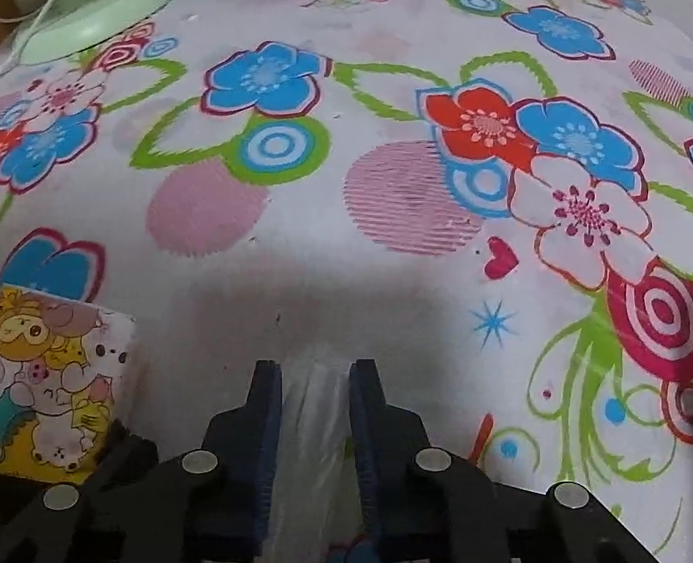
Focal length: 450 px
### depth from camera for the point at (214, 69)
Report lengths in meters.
0.248 meters

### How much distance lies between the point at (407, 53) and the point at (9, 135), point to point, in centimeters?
27.0 centimeters

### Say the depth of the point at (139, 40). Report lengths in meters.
0.287 meters

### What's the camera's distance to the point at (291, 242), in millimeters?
172 millimeters

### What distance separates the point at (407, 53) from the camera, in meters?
0.248 meters

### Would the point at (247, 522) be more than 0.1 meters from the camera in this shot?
No

